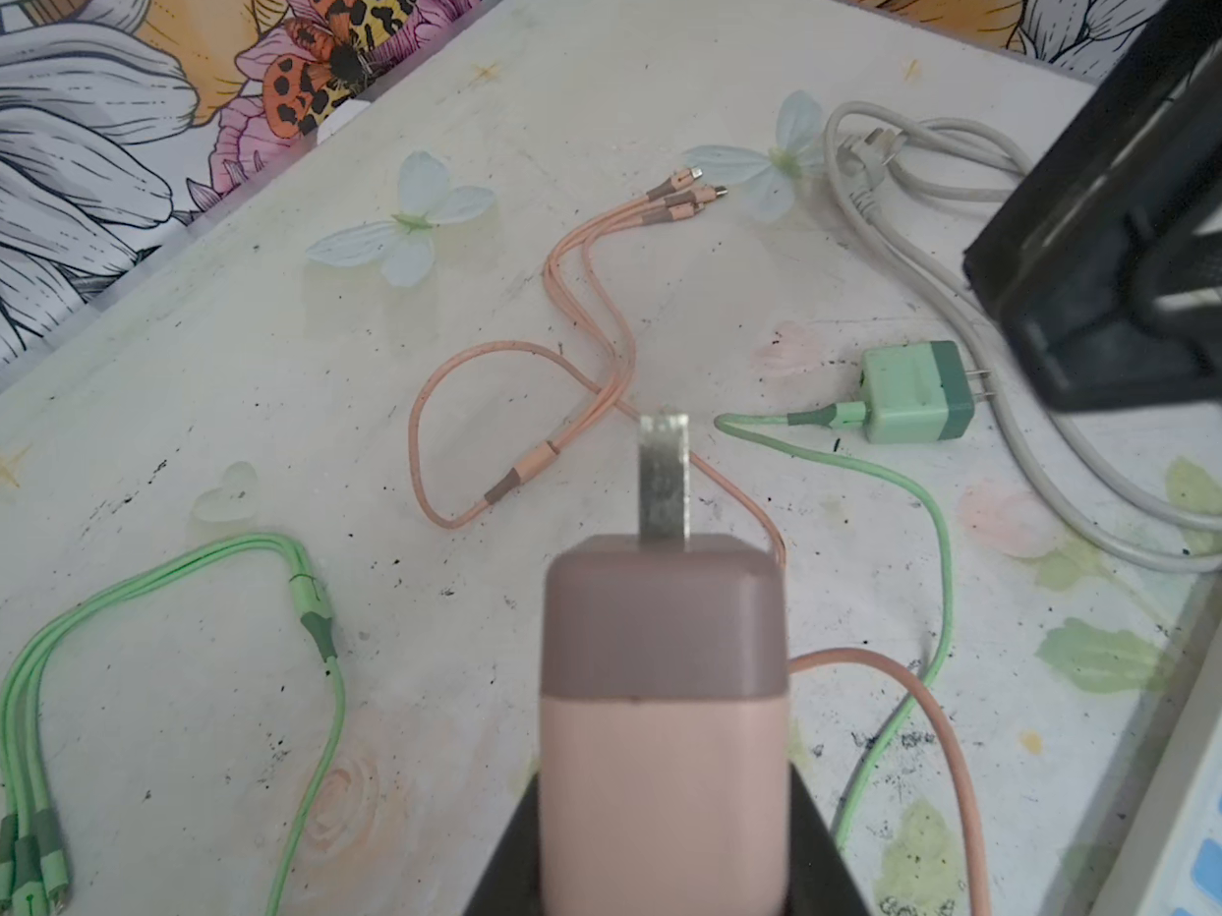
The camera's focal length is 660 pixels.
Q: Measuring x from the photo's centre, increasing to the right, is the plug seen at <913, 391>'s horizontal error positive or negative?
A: positive
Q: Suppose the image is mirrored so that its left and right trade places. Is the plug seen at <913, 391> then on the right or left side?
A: left
